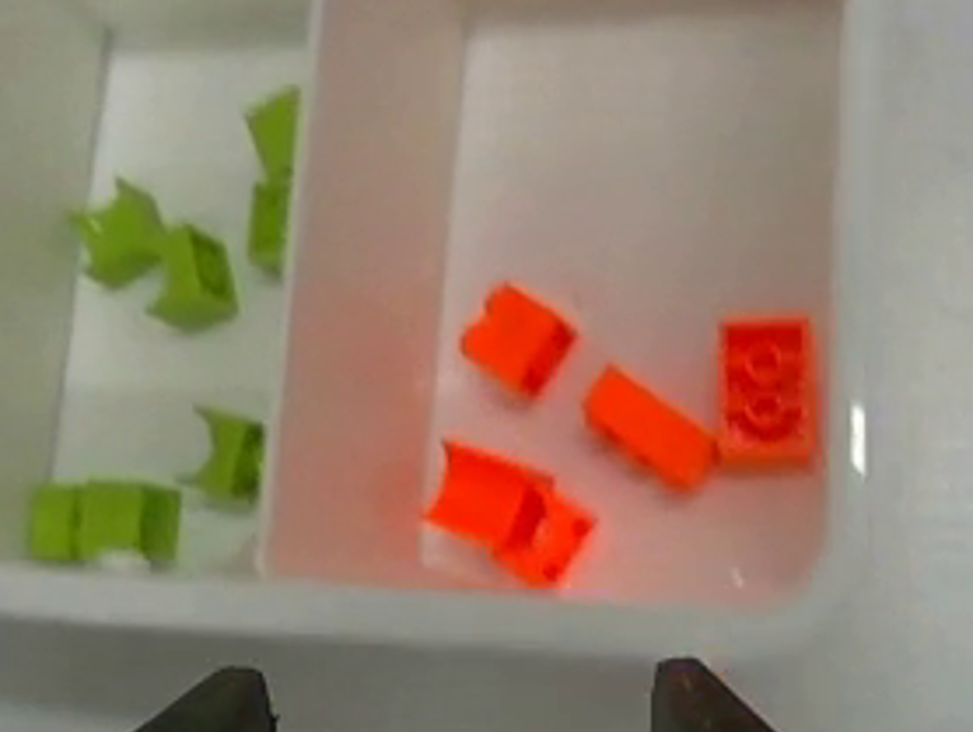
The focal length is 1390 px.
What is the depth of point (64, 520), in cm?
28.5
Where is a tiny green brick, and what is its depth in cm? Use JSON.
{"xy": [271, 120], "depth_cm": 27.3}
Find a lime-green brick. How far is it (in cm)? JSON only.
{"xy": [54, 523], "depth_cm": 28.6}
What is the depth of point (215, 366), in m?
0.288
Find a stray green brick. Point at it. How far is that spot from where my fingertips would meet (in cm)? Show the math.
Where the fingertips would meet: at (458, 693), depth ≈ 14.9 cm
Stray green brick: at (201, 285), depth ≈ 27.5 cm
Forward = object depth - fingertip depth = 27.5 - 14.9 = 12.6 cm
Right of the fingertips ≈ -5.6 cm
Down from the fingertips ≈ -6.5 cm
Distance = √(forward² + right² + down²) = √(12.6² + (-5.6)² + (-6.5)²) = 15.2 cm
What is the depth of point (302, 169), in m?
0.214
